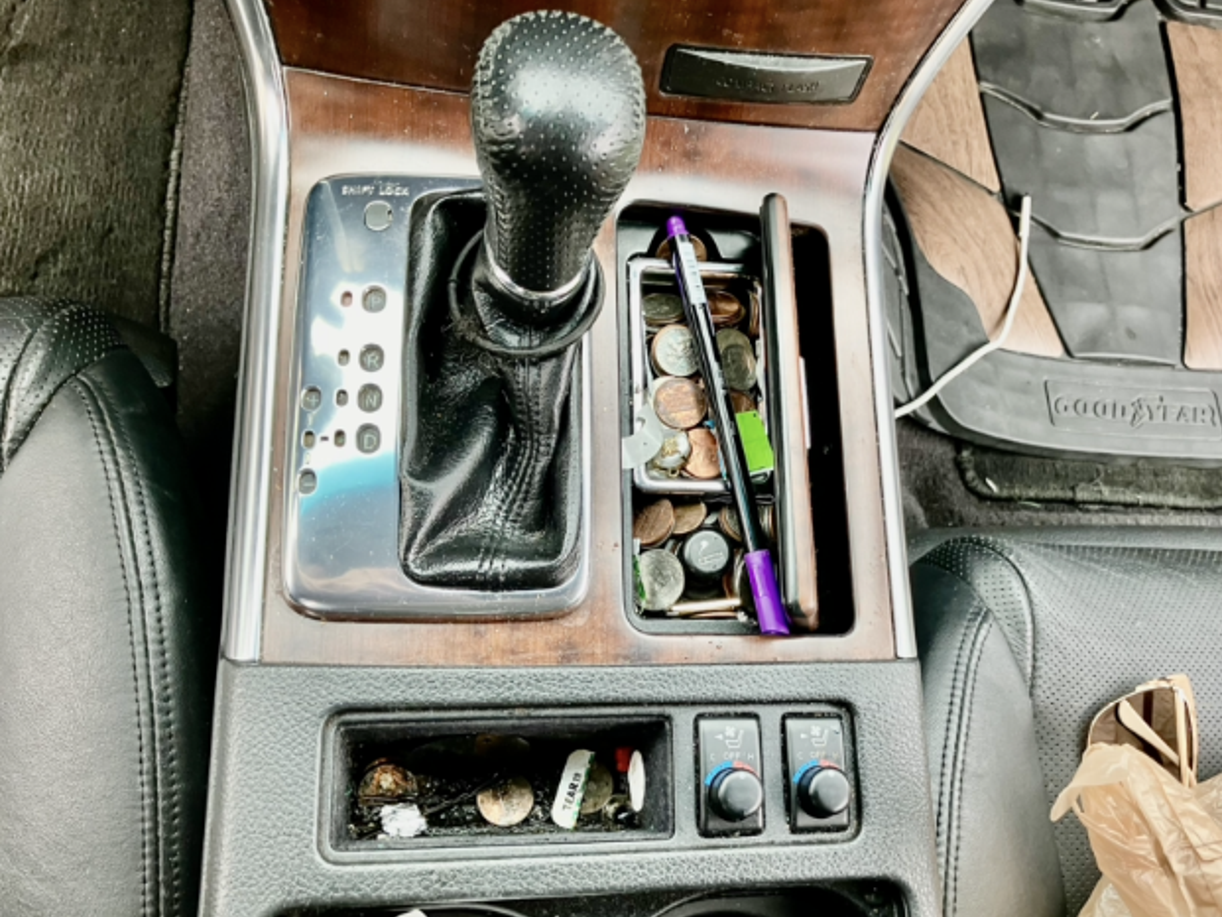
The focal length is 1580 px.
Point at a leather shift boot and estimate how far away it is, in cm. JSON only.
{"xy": [487, 420], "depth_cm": 52.7}
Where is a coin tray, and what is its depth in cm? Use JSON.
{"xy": [648, 374], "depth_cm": 58.2}
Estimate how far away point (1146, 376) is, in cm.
89.4
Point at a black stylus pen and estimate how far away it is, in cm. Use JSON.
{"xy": [727, 433], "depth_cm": 57.1}
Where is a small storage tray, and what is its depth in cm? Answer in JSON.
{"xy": [768, 404], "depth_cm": 57.7}
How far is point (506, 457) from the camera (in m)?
0.53
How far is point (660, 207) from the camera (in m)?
0.60
